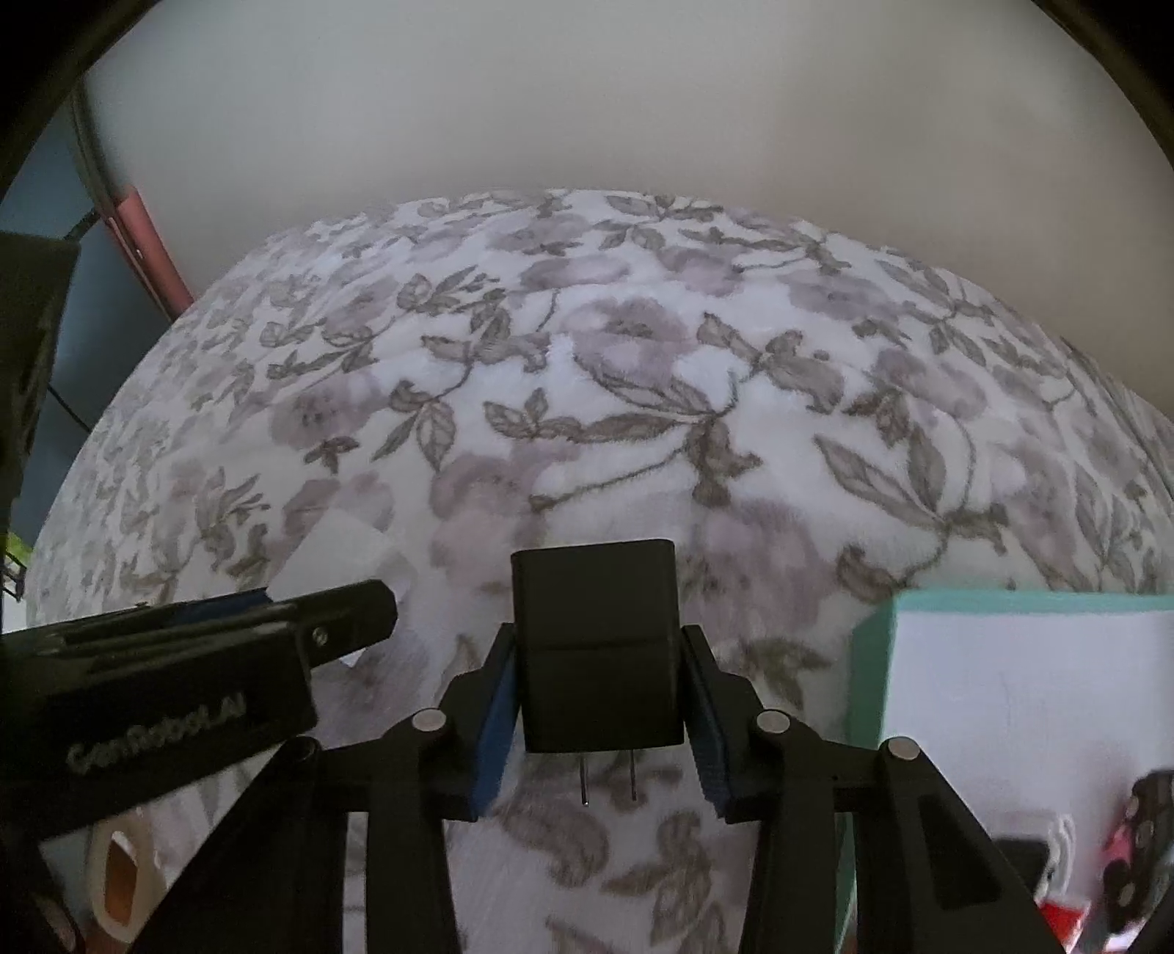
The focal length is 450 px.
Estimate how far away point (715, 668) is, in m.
0.093
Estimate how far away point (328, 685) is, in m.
0.135
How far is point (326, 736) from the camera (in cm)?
12.5
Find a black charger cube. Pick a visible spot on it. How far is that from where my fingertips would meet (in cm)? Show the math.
Where the fingertips would meet: pixel (598, 641), depth ≈ 12.9 cm
Black charger cube: pixel (596, 621), depth ≈ 9.9 cm
Ahead = object depth - fingertip depth = 9.9 - 12.9 = -3.0 cm
Right of the fingertips ≈ -0.1 cm
Down from the fingertips ≈ -1.3 cm
Total distance = √(ahead² + right² + down²) = √((-3.0)² + (-0.1)² + (-1.3)²) = 3.3 cm
